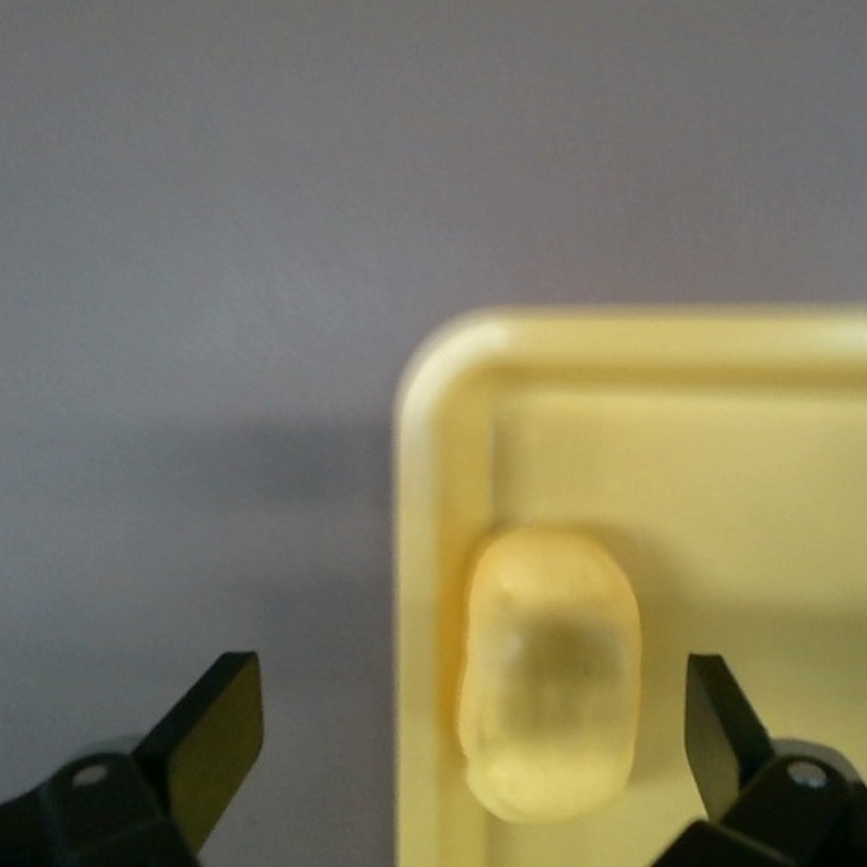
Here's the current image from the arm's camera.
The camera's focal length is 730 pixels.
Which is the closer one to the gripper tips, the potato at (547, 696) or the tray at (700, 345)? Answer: the potato
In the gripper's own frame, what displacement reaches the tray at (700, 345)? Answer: right: 6.6 cm; up: 8.2 cm; forward: 7.0 cm
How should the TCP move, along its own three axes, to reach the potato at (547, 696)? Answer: right: 1.9 cm; down: 3.0 cm; forward: 6.6 cm
